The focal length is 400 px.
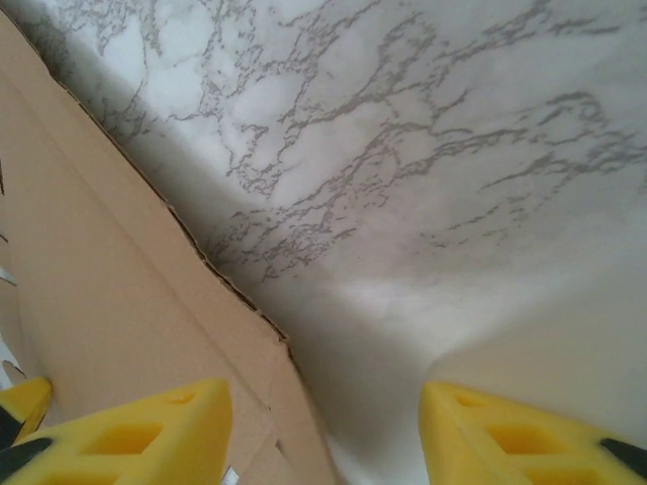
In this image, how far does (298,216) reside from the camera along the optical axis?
10.5cm

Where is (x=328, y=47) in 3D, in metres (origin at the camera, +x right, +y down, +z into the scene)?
(0.001, -0.043, 0.086)

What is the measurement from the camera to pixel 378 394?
0.103 m

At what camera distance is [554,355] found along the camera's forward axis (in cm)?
7.2

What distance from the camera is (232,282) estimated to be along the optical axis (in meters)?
0.133

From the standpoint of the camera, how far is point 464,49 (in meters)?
0.069

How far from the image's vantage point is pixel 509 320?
7.6 cm

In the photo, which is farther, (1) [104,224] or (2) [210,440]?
(1) [104,224]

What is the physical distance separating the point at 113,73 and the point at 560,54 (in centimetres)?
15.0

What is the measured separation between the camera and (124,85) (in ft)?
0.478

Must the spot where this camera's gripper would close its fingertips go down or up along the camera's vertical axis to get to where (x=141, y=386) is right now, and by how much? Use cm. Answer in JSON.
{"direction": "down", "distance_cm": 4.1}

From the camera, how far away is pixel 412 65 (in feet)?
0.247

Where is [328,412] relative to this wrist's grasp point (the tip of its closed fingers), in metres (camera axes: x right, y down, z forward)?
(0.001, 0.014, 0.025)

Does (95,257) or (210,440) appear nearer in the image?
(210,440)

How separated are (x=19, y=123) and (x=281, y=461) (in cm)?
24.1

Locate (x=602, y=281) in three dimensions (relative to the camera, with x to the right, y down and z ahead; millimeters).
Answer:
(45, 6, 64)

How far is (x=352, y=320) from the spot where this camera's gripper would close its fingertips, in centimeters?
2.0

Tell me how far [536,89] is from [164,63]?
0.111m

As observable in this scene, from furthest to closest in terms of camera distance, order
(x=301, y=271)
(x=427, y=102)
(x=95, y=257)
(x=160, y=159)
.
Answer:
(x=95, y=257)
(x=160, y=159)
(x=301, y=271)
(x=427, y=102)

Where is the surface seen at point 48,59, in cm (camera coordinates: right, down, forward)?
(-13.0, -8.8, 18.5)

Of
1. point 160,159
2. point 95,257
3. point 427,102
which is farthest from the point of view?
point 95,257

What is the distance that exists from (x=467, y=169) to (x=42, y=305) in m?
0.357

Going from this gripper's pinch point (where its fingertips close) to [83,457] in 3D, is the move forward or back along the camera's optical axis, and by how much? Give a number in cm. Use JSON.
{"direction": "back", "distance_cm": 3.4}

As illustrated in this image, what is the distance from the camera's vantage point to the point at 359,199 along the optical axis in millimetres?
91

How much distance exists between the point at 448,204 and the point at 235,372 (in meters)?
0.101

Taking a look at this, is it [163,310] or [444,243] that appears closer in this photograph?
[444,243]

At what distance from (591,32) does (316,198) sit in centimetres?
6.2
